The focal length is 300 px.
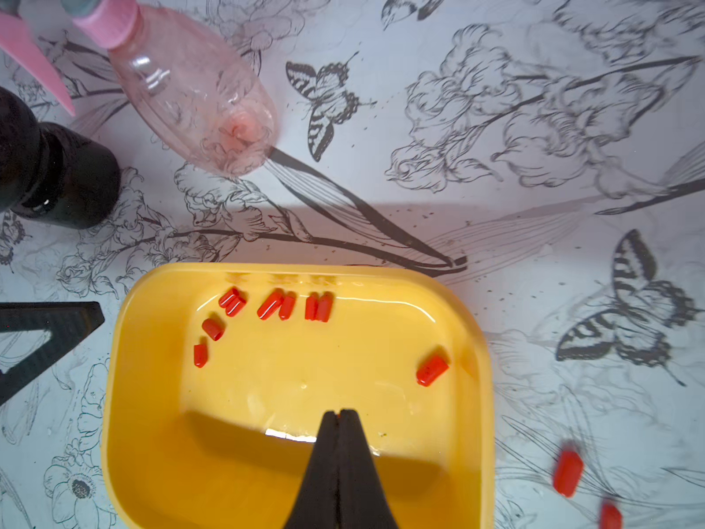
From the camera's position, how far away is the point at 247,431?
0.242 m

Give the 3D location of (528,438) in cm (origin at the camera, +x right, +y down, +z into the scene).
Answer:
(11.4, 10.6, 20.1)

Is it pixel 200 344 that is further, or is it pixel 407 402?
pixel 200 344

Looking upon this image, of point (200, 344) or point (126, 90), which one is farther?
point (200, 344)

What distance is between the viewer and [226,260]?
10.47 inches

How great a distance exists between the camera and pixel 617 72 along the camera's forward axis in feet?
0.694

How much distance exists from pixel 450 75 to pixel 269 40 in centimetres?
17.5

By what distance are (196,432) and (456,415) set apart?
21.3cm

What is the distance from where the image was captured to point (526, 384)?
205mm

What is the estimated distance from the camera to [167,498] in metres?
0.206

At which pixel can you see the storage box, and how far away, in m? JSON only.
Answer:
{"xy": [113, 366], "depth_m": 0.201}

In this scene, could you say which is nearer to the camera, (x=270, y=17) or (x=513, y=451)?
(x=513, y=451)

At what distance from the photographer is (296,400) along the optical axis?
0.235m

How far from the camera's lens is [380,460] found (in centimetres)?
21.8

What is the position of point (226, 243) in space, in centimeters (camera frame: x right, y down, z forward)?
(-11.7, -1.8, 26.8)

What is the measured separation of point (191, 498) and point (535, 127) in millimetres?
352

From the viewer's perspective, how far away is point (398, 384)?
0.721 feet

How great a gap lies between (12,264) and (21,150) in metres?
0.192
